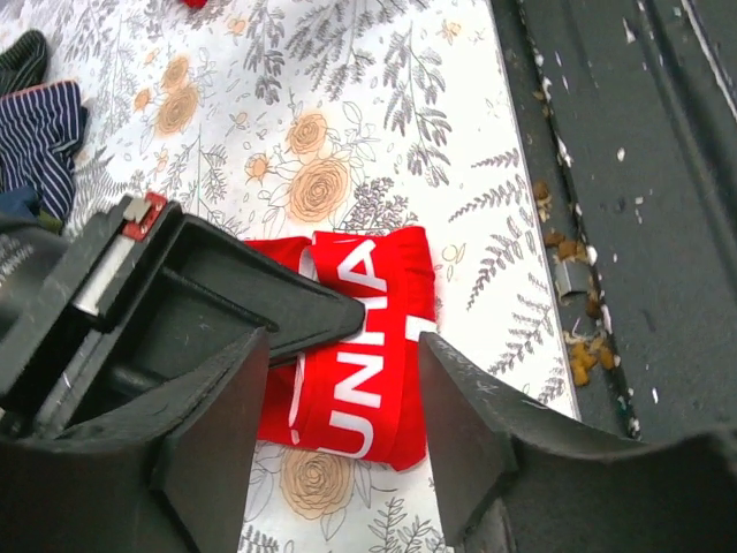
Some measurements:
Along the viewing direction, how far away is the point at (x=215, y=142)?
a. 33.6 cm b. 64.9 cm
Answer: a. 33.6 cm
Do you think the point at (x=187, y=392) or the point at (x=241, y=69) is closer to the camera?
a. the point at (x=241, y=69) b. the point at (x=187, y=392)
Answer: b. the point at (x=187, y=392)
If I'm looking through this camera, how far away is the point at (x=374, y=225)?
a. 11.4 cm b. 25.0 cm c. 16.9 cm d. 7.7 cm
Answer: b. 25.0 cm
How far away does the point at (x=267, y=107) sit from the point where this was shot?
a. 12.4 cm b. 32.1 cm c. 20.0 cm
Answer: b. 32.1 cm
